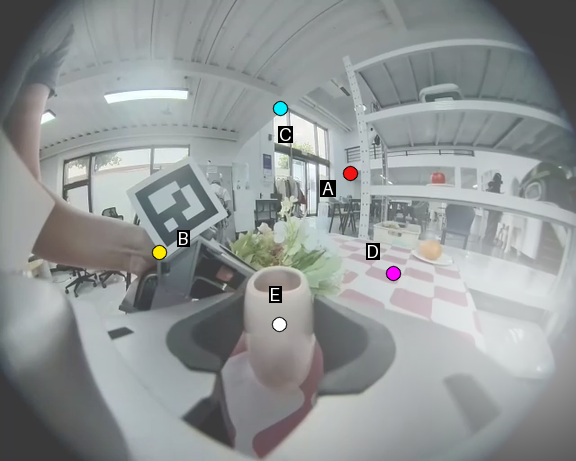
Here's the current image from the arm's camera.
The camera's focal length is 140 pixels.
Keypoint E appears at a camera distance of 0.07 m.
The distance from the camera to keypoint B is 0.08 m.
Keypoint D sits 0.29 m from the camera.
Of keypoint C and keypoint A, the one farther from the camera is keypoint A.
